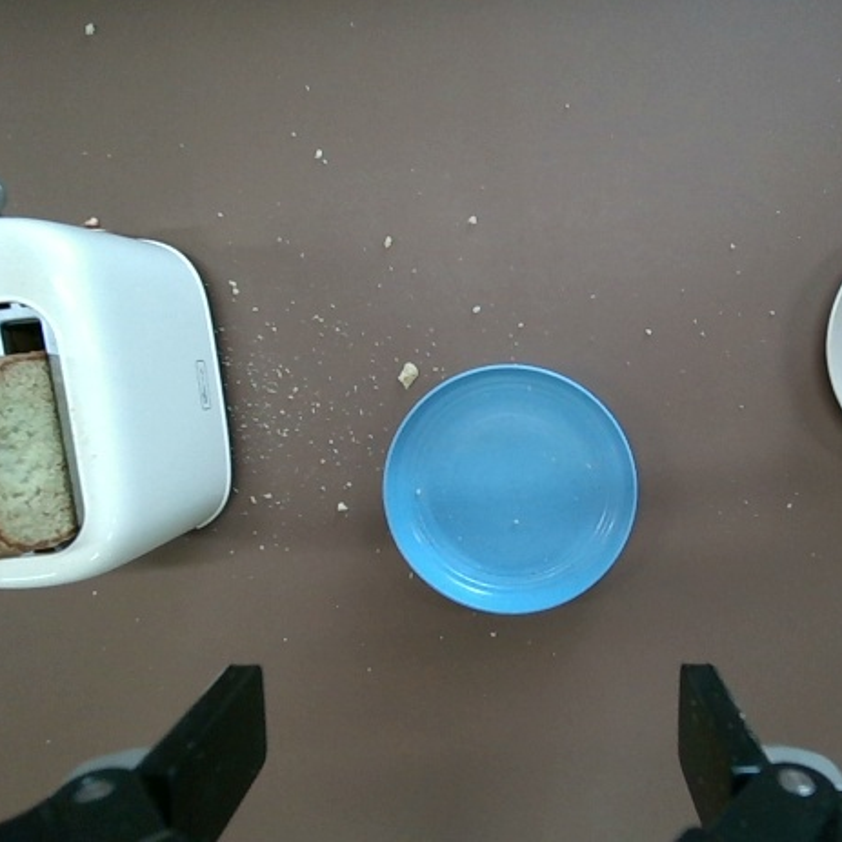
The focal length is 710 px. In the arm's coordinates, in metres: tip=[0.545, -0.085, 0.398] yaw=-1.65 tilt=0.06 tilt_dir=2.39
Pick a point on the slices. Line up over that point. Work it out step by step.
Slices: pixel (4, 450)
Going straight down, the gripper lands at: (525, 425)
Error right in the image ≈ -0.270 m
Error up in the image ≈ 0.019 m (measured in the arm's xy plane; from this camera angle, the point appears below the landing spot)
Image right, in the arm's axes = (cos(yaw), sin(yaw)) = (cos(-1.65), sin(-1.65)) = (-0.079, -0.997)
Image up, in the arm's axes = (-sin(yaw), cos(yaw)) = (0.997, -0.079)
Move = error right · image right + error up · image up = -0.270 · (-0.079, -0.997) + 0.019 · (0.997, -0.079) = (0.040, 0.268) m
Goal = tip + move = (0.545, -0.085) + (0.040, 0.268) = (0.585, 0.183) m
Distance to move = √(0.040² + 0.268²) = 0.271 m
Lined up already (within 0.02 m)? 0.271 ≥ 0.02, so no
